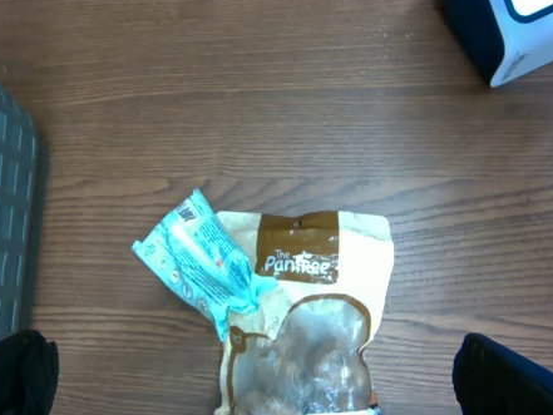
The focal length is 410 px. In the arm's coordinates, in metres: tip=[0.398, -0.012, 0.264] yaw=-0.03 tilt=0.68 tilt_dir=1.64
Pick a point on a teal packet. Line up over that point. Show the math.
Teal packet: at (188, 252)
Going straight down, the gripper lands at: (265, 317)
Gap right in the picture: about -0.064 m
Gap up in the picture: about 0.052 m
Picture right, in the arm's axes = (cos(yaw), sin(yaw)) = (cos(-0.03), sin(-0.03)) = (1.000, -0.030)
Picture up, in the arm's axes = (-sin(yaw), cos(yaw)) = (0.030, 1.000)
Move = gap right * picture right + gap up * picture up = -0.064 * (1.000, -0.030) + 0.052 * (0.030, 1.000) = (-0.062, 0.054) m
New position = tip + move = (0.398, -0.012) + (-0.062, 0.054) = (0.336, 0.042) m
Length of the move = sqrt((-0.062)^2 + 0.054^2) = 0.082 m
Already lined up (within 0.02 m)? 0.082 >= 0.02, so no
